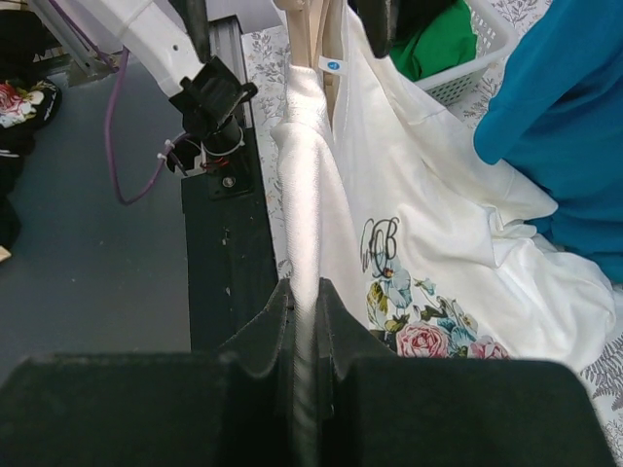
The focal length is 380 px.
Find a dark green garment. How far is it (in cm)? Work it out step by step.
Location: (446, 44)
Edge pixels: (426, 28), (452, 66)
Size in pixels = √((452 - 426)² + (66 - 28)²) = 46 px
Physical size ≈ 6.0 cm
Distance from the camera = focal length · physical size / size in pixels = 380 · 6.0 / 46 = 49.6 cm
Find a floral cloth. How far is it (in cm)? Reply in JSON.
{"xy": [431, 326], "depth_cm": 39.8}
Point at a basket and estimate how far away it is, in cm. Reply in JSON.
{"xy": [451, 85], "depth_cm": 51.9}
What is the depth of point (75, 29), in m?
0.671
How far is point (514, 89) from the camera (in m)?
0.270
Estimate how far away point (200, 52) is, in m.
0.151
